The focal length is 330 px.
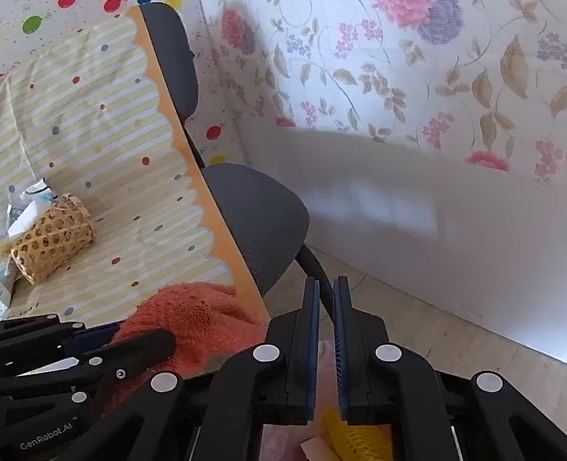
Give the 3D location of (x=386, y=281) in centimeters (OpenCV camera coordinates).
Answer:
(26.9, 13.6, 82.5)

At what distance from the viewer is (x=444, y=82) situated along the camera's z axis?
413 millimetres

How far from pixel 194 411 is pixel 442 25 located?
50.3cm

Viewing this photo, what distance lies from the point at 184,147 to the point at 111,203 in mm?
175

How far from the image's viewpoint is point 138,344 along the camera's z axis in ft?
0.480

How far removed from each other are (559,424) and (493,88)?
65.4 cm

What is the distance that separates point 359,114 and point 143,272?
0.467 meters

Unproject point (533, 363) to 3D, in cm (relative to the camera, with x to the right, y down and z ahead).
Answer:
(52.9, 30.7, 51.7)

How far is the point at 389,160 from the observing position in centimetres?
59.4

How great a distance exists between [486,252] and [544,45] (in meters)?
0.384

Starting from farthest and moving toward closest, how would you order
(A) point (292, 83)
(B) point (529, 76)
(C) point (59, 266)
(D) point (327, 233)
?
(D) point (327, 233)
(A) point (292, 83)
(C) point (59, 266)
(B) point (529, 76)

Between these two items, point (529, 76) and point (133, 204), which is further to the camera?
point (133, 204)

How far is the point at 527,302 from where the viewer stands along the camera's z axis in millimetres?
497

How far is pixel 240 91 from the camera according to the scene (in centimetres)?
85.4

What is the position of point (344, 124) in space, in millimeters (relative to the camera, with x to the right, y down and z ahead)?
(122, -214, 633)

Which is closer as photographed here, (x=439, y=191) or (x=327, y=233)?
(x=439, y=191)

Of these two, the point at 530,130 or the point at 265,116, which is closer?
the point at 530,130

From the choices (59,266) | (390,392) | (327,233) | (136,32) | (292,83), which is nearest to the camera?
(390,392)

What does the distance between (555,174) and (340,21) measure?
17.32 inches

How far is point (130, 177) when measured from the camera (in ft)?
1.831

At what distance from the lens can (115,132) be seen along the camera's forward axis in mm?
519

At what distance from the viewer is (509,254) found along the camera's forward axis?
484 mm

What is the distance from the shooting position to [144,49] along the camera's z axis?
49.2 cm
